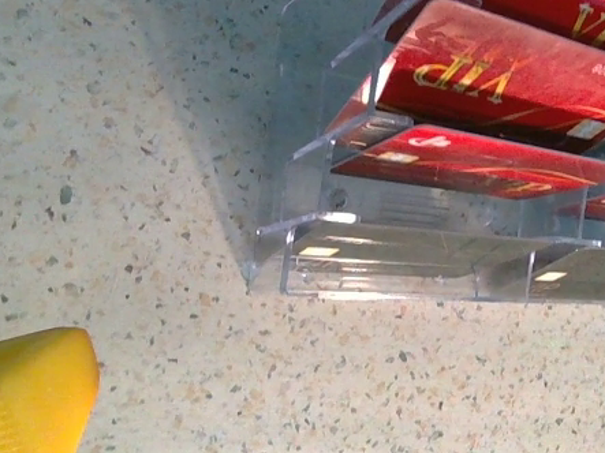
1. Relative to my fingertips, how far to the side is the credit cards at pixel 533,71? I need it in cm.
Right: 4.4 cm.
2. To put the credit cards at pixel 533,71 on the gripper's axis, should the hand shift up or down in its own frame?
Up.
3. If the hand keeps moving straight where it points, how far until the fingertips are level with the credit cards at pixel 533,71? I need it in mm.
~62 mm.
